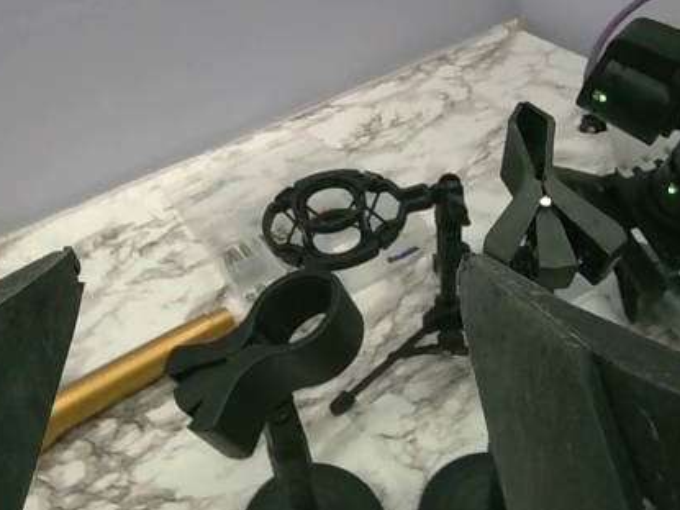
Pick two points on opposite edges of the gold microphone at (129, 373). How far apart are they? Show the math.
True span ≈ 3.5 cm
Endpoints: (119, 356), (140, 389)
Apparent span = √((140 - 119)² + (389 - 356)²) = 39 px
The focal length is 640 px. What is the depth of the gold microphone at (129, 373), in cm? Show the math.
Depth = focal length · true span / apparent span = 640 · 3.5 / 39 = 57.4 cm
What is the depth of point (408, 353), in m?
0.540
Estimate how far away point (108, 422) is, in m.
0.554
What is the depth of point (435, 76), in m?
0.931
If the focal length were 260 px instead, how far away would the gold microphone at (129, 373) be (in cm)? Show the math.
Depth = focal length · true span / apparent span = 260 · 3.5 / 39 = 23.3 cm
